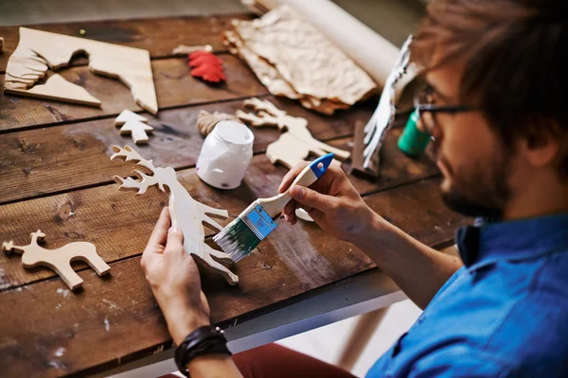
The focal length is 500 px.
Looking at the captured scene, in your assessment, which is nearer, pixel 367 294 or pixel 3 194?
pixel 3 194

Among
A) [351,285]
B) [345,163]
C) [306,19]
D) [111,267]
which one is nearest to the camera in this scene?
[111,267]

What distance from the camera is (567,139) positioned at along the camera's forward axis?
2.03 feet

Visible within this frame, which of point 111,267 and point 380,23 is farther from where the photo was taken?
point 380,23

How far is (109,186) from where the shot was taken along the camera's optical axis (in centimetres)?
105

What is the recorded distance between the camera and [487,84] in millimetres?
621

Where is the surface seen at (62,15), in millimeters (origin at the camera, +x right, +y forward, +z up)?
(-877, 1981, 686)

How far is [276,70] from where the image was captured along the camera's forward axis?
62.0 inches

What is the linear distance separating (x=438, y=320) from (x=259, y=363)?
1.69ft

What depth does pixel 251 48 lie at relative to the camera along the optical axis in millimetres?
1607

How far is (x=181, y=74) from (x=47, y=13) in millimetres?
884

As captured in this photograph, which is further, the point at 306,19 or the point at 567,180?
the point at 306,19

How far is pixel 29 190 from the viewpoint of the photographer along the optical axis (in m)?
0.97

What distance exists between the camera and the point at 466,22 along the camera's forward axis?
628mm

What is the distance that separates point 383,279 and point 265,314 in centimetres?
34

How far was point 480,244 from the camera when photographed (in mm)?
788

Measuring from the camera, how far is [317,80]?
1.57 m

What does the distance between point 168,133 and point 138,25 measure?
1.73ft

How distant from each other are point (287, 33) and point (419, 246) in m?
0.94

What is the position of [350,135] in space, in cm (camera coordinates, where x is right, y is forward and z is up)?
(20, 149, 16)

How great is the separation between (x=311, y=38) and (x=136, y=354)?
4.10 feet

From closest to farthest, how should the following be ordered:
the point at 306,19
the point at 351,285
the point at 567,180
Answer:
the point at 567,180 → the point at 351,285 → the point at 306,19

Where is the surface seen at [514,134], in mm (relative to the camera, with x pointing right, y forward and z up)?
(294, 639, 69)
